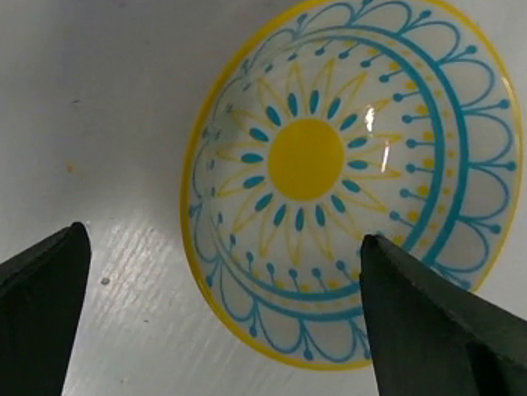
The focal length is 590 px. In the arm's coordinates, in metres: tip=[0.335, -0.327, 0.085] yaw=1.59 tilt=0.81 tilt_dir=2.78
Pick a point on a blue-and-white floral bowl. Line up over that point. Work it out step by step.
Blue-and-white floral bowl: at (364, 117)
Spot straight below the gripper: (200, 226)
Offset right in the image ≈ 0.076 m
Offset up in the image ≈ 0.029 m
Image right, in the arm's axes = (cos(yaw), sin(yaw)) = (cos(1.59), sin(1.59)) = (-0.019, 1.000)
Image up, in the arm's axes = (-sin(yaw), cos(yaw)) = (-1.000, -0.019)
Move = offset right × image right + offset up × image up = 0.076 × (-0.019, 1.000) + 0.029 × (-1.000, -0.019) = (-0.030, 0.075) m
Goal = tip + move = (0.335, -0.327) + (-0.030, 0.075) = (0.305, -0.252) m
Length of the move = √((-0.030)² + 0.075²) = 0.081 m
Already lined up (within 0.02 m)? 0.081 ≥ 0.02, so no
